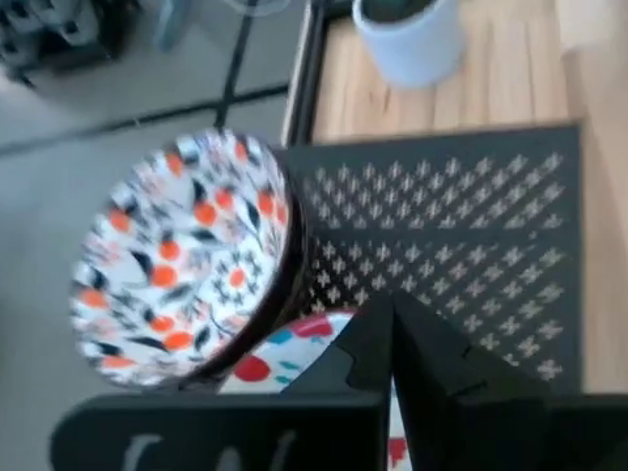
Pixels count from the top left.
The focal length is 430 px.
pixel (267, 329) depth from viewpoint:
17.7 centimetres
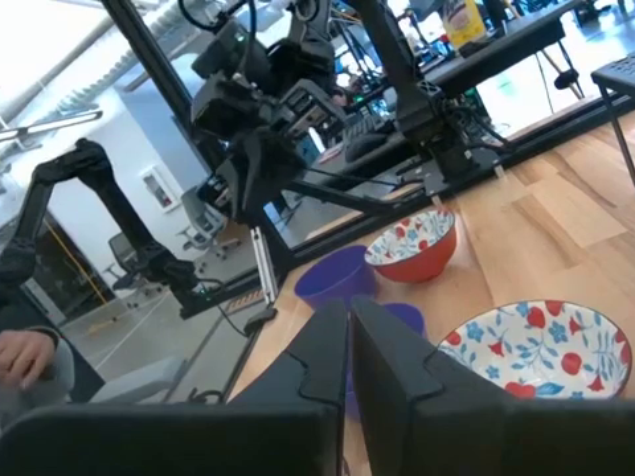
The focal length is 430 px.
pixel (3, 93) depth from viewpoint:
364.0 centimetres
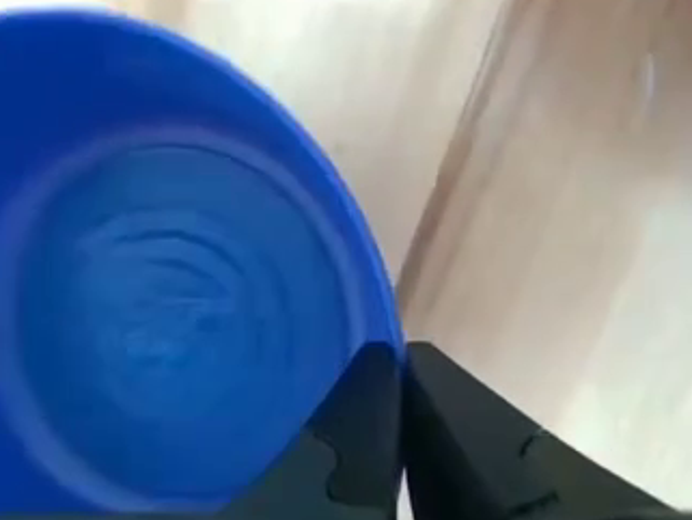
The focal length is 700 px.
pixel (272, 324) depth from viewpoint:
15.2 centimetres
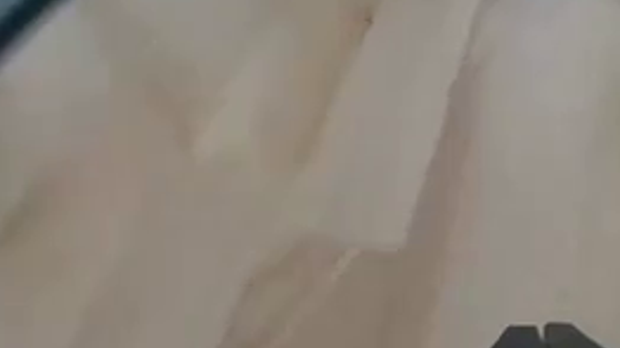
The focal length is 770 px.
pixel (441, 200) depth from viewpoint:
27.5 centimetres
